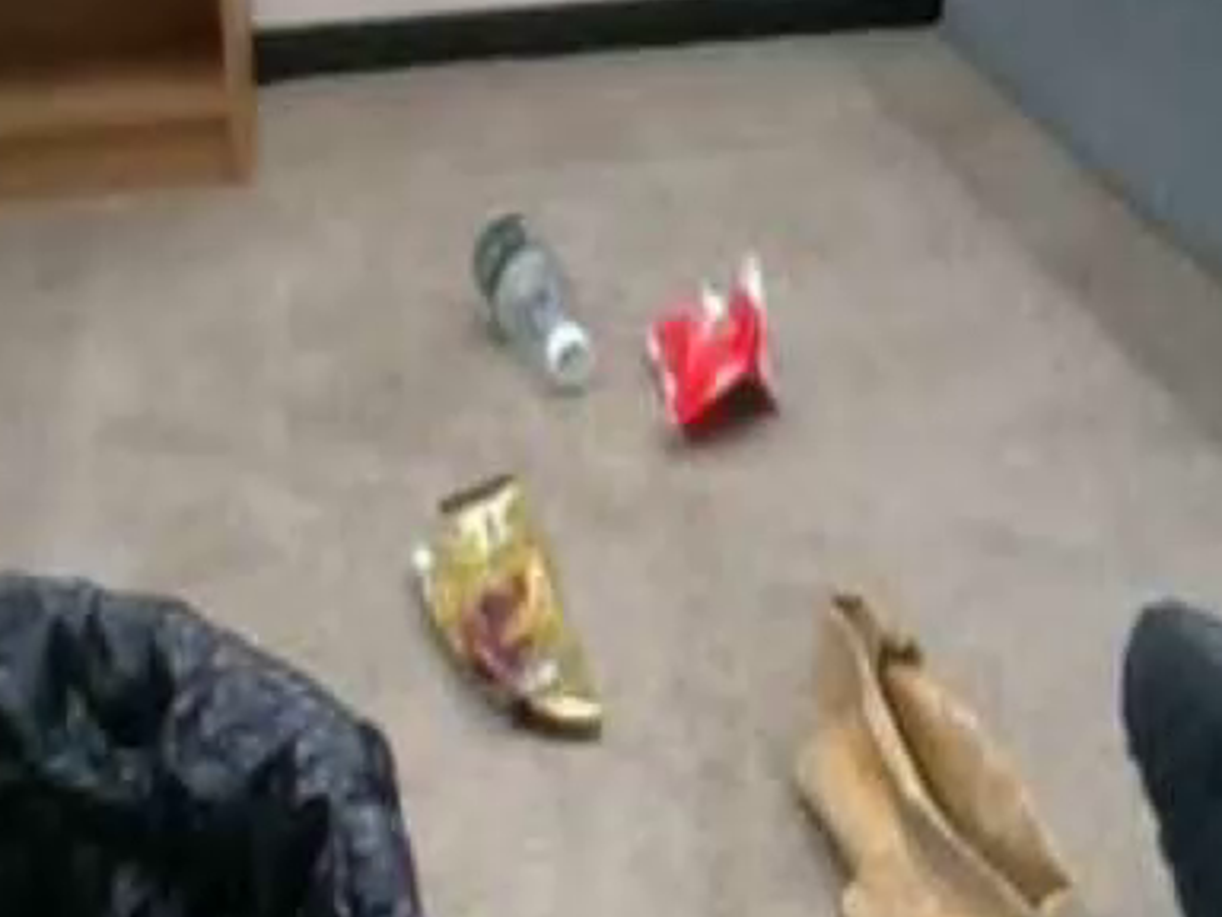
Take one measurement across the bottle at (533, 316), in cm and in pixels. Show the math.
Physical span ~ 13.6 cm
Endpoints: (497, 221), (562, 390)
Span in pixels = sqrt((562 - 497)**2 + (390 - 221)**2) = 181 px
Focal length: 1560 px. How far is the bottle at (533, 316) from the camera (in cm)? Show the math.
Distance = focal length * physical span / span in pixels = 1560 * 13.6 / 181 = 117.2 cm
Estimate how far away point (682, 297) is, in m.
1.296
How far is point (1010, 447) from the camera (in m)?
1.069
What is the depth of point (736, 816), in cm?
78.2
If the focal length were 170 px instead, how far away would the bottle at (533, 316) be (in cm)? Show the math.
Distance = focal length * physical span / span in pixels = 170 * 13.6 / 181 = 12.8 cm
